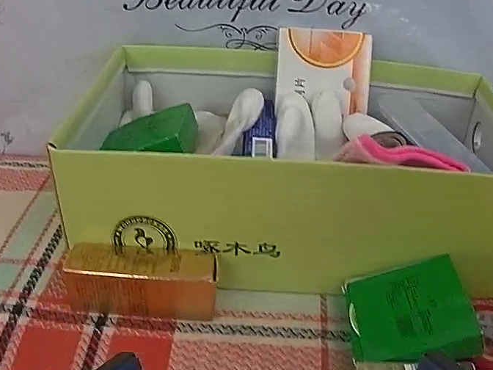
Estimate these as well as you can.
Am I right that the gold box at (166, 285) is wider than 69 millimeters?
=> no
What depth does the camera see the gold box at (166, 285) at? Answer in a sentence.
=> The picture puts the gold box at (166, 285) at a depth of 274 millimeters.
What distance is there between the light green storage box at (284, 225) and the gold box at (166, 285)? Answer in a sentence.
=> Taking depth into account, the light green storage box at (284, 225) and the gold box at (166, 285) are 68 millimeters apart.
